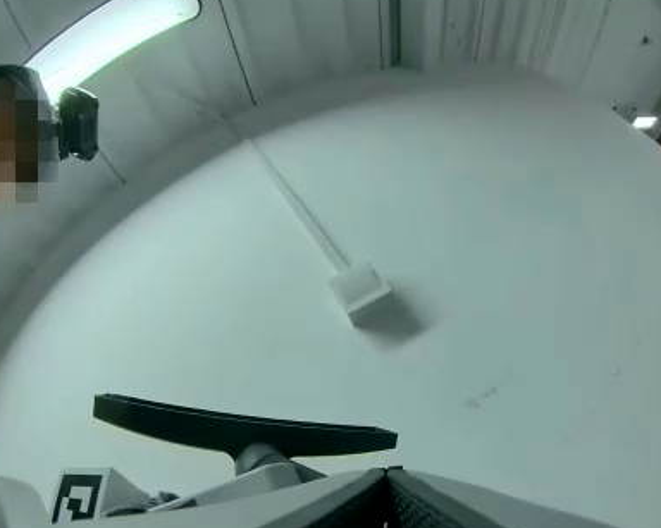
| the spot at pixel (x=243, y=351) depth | 0.457 m |
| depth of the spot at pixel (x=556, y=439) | 0.240 m |
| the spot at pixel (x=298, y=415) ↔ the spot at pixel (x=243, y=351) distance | 0.160 m |
